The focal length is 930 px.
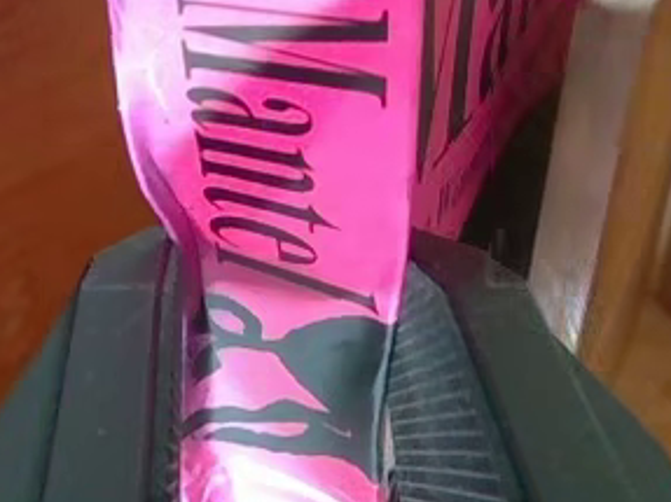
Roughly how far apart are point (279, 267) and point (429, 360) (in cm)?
1.6

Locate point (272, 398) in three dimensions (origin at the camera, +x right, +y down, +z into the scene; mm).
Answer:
(-7, 15, 99)

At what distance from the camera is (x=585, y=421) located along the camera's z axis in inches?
2.82

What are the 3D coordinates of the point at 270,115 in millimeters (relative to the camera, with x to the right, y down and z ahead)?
(-6, -12, 80)

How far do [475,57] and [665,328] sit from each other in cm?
31.7

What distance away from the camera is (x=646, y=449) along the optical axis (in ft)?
0.233

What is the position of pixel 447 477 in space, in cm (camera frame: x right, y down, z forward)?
(0.9, 1.8, 7.8)

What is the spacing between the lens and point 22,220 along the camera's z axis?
262 millimetres

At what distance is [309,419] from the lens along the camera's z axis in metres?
0.099

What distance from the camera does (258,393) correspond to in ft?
0.324

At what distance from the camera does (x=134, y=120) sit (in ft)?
0.276

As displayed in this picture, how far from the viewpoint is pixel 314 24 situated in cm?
7.4

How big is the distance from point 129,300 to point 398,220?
25mm

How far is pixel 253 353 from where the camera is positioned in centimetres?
9.6

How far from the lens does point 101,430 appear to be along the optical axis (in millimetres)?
66
